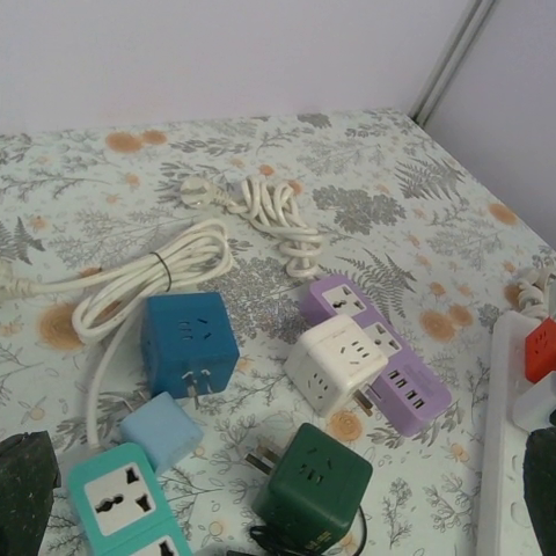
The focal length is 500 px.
Q: After a vertical flip (top swapped with bottom), which half of the image would the purple power strip be in, right or left?
A: Right.
Q: If someone accidentally deleted half the image and the purple power strip vanished, which half went, left or right?
A: Right.
